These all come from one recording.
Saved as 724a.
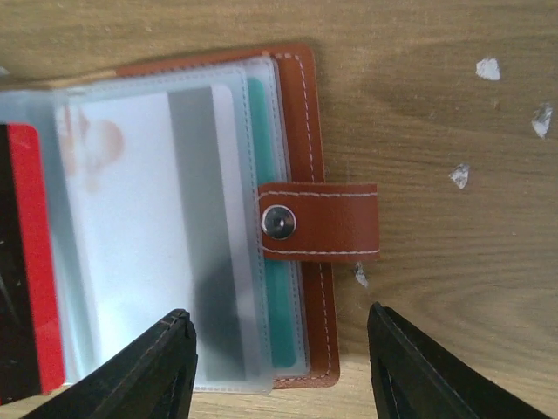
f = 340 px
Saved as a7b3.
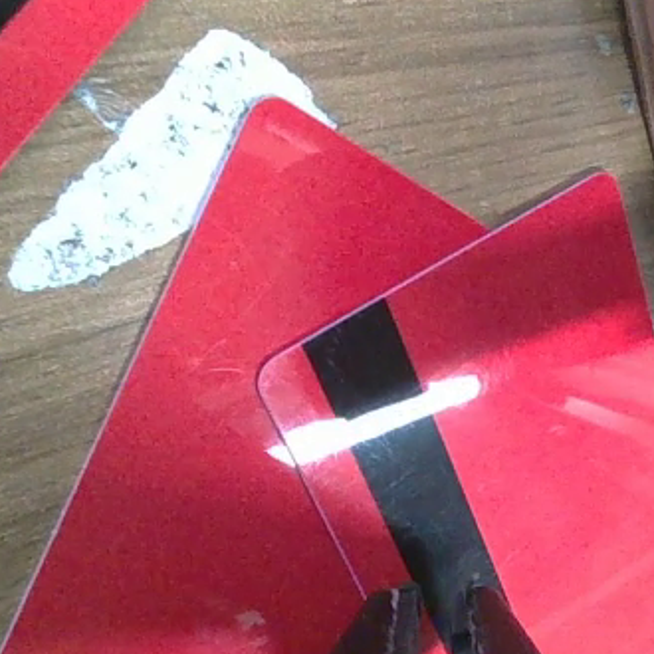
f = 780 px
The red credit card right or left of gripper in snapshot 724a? left
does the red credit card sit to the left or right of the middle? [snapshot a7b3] right
